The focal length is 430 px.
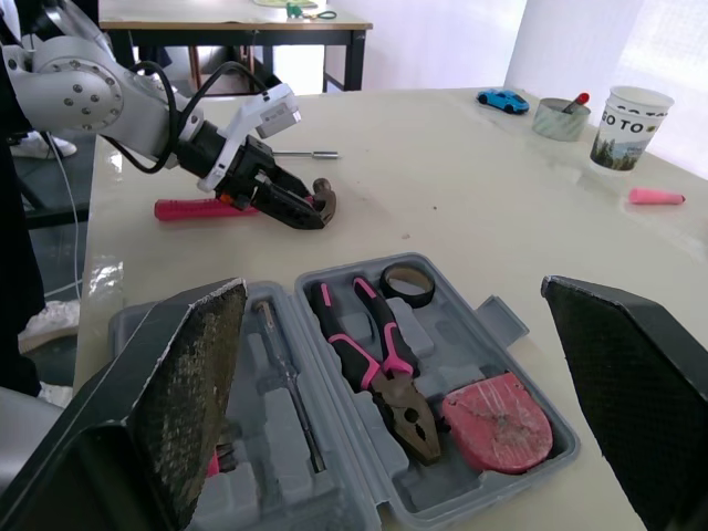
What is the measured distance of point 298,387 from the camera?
265 millimetres

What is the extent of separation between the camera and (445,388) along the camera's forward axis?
0.27 metres

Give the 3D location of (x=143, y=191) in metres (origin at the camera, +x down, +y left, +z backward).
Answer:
(-0.076, 0.225, -0.458)

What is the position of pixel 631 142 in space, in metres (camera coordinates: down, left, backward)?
(-0.153, -0.348, -0.539)

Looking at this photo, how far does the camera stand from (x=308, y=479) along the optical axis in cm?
21.9

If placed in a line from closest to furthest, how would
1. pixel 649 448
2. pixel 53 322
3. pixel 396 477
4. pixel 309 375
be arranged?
1. pixel 649 448
2. pixel 396 477
3. pixel 309 375
4. pixel 53 322

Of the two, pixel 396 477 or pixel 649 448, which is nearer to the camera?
pixel 649 448

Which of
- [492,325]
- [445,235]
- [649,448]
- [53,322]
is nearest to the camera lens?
[649,448]

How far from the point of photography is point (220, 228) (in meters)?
0.41

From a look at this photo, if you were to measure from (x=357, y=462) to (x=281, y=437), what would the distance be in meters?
0.04

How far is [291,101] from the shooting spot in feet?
1.20

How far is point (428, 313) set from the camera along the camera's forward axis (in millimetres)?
325

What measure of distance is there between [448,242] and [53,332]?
38.40 inches

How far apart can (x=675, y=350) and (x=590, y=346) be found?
19 millimetres

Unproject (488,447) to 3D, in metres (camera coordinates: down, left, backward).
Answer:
(0.100, -0.073, -0.234)

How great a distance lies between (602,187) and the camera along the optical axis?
22.19 inches

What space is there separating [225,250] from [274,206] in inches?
2.35

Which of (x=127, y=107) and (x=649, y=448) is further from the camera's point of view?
(x=127, y=107)

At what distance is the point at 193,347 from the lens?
70mm

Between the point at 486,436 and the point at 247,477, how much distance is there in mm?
130

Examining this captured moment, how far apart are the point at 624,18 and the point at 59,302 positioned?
49.70 inches

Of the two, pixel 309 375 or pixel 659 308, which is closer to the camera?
pixel 659 308

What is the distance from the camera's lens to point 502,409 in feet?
0.83
